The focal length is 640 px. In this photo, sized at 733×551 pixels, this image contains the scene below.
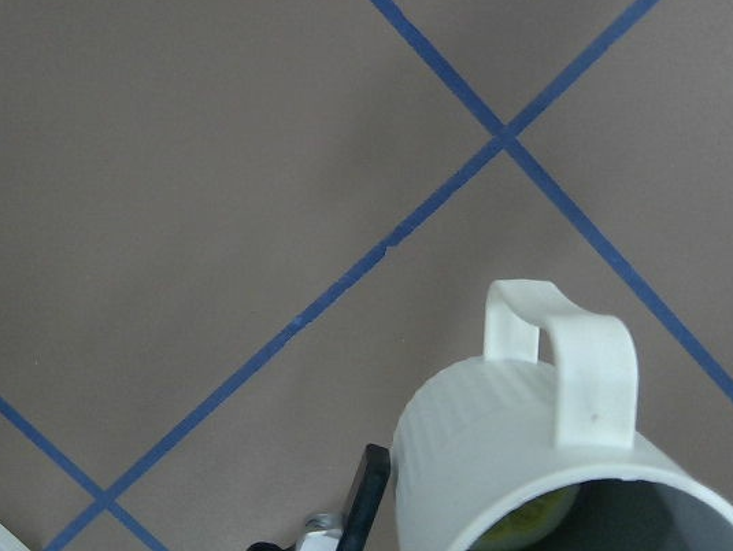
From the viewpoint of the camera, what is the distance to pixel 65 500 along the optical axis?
48.9 centimetres

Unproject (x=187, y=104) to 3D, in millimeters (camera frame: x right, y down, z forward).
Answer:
(-116, -110, 413)

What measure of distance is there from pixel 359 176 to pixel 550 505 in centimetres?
23.7

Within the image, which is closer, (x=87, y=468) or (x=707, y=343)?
(x=707, y=343)

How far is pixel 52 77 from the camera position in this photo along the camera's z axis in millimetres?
415

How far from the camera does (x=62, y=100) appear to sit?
0.418m

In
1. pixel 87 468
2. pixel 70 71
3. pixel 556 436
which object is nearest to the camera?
pixel 556 436

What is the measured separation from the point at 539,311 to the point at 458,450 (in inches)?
1.83

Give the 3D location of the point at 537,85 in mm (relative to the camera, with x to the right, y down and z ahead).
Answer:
(106, -118, 394)

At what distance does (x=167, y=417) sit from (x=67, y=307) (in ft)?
0.345

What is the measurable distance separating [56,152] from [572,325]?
0.378 meters

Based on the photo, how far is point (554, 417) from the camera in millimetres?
170

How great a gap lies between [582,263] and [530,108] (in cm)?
10.6

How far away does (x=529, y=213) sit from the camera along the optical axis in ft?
1.356

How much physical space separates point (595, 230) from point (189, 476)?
0.338 m

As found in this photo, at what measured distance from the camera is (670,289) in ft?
1.371

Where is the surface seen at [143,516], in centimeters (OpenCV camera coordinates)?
(-17.0, 18.3, 48.7)

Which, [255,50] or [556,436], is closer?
[556,436]

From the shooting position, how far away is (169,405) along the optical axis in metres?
0.464

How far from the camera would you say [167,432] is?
1.539 ft

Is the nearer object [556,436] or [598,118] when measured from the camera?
[556,436]

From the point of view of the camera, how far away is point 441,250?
0.423 metres

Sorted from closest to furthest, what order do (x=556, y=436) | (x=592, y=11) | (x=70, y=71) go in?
(x=556, y=436) → (x=592, y=11) → (x=70, y=71)
